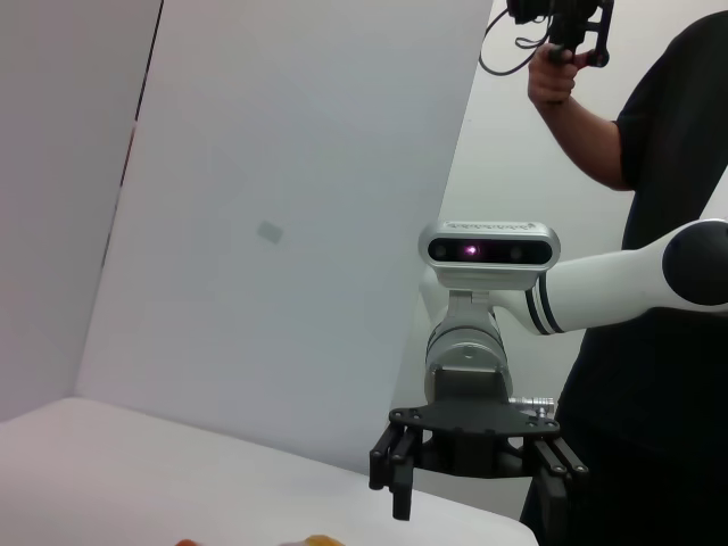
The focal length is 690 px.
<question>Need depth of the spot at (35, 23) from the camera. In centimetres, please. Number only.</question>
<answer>63.3</answer>
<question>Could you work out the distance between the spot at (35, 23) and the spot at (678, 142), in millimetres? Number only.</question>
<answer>709</answer>
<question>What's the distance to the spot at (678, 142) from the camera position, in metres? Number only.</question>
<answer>0.837</answer>
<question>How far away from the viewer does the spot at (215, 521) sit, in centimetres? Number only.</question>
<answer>64.0</answer>
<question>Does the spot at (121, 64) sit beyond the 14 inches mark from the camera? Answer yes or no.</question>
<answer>yes</answer>
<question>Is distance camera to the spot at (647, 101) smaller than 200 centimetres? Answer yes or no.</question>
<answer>yes</answer>
